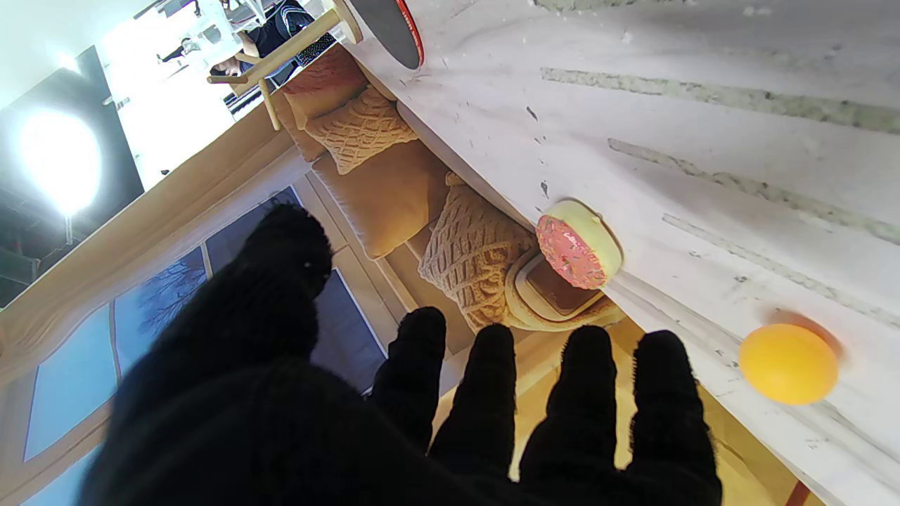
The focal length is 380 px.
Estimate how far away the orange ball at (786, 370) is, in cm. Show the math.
Actual span: about 3.9 cm
Edge pixels: (778, 401), (799, 326)
Span in pixels = sqrt((799 - 778)^2 + (401 - 326)^2) = 78 px
Depth = focal length * actual span / span in pixels = 380 * 3.9 / 78 = 19.0 cm
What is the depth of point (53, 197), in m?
3.04
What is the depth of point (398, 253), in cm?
63.9
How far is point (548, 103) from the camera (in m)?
0.25
